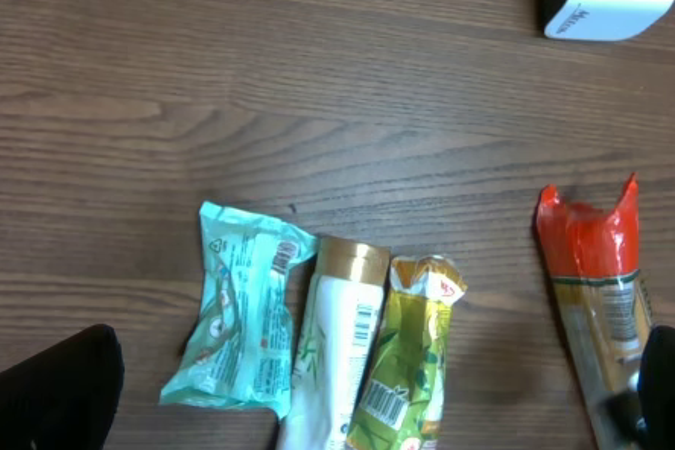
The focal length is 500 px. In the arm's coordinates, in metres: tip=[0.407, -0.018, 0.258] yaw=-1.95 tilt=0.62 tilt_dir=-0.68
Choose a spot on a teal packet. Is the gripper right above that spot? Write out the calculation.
Teal packet: pixel (234, 370)
Going straight down, the gripper lands at: (295, 275)
Gap right in the picture ~ -0.024 m
Gap up in the picture ~ 0.001 m
Picture right, in the arm's axes = (cos(yaw), sin(yaw)) = (cos(-1.95), sin(-1.95)) = (-0.370, -0.929)
Picture up, in the arm's axes = (-sin(yaw), cos(yaw)) = (0.929, -0.370)
Move = gap right * picture right + gap up * picture up = -0.024 * (-0.370, -0.929) + 0.001 * (0.929, -0.370) = (0.010, 0.022) m
Target = tip + move = (0.407, -0.018) + (0.010, 0.022) = (0.417, 0.004) m
Distance to move = sqrt(0.010**2 + 0.022**2) = 0.024 m
Lined up (within 0.02 m)? 0.024 >= 0.02, so no
